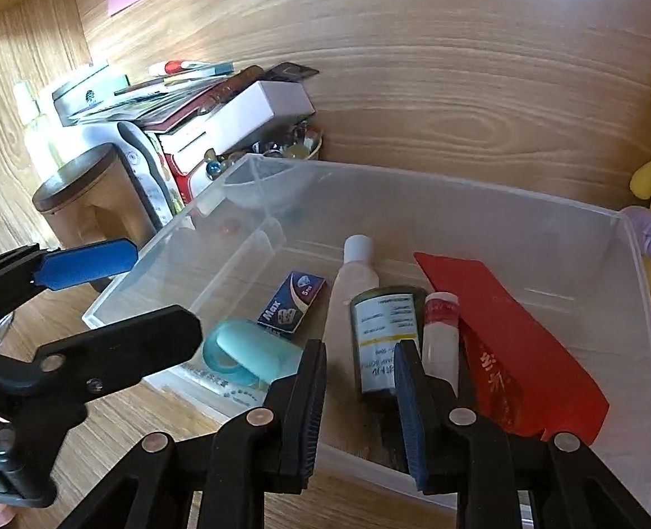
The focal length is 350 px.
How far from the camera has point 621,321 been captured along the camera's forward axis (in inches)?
4.74

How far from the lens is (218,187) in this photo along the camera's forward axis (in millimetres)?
221

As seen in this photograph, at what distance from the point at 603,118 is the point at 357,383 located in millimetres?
273

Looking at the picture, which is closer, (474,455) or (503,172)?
(474,455)

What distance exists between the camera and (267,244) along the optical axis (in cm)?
27.2

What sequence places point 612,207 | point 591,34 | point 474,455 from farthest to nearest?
1. point 612,207
2. point 591,34
3. point 474,455

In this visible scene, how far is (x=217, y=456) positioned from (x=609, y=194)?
1.113 ft

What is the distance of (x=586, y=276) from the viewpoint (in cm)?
17.2

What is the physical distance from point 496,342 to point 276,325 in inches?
5.10

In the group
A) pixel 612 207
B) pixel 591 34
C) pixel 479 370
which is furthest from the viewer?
pixel 612 207

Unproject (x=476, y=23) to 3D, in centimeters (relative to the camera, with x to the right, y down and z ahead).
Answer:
(10.9, -18.4, 19.7)

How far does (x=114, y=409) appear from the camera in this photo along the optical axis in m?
0.196

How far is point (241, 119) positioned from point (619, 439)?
1.034 ft

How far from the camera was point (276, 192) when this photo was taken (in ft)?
0.829

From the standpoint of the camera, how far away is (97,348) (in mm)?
79

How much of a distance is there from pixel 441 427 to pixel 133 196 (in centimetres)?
29.7

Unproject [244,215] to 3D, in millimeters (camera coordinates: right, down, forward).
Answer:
(-60, -36, 251)

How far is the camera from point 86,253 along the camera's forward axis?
0.480 ft

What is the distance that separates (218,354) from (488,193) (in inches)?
7.00

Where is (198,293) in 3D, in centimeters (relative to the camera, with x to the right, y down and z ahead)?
(-8.7, 1.9, 22.5)

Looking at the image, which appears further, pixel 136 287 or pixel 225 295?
pixel 225 295

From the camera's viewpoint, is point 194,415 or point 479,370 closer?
point 479,370

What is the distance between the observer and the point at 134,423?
18.7cm
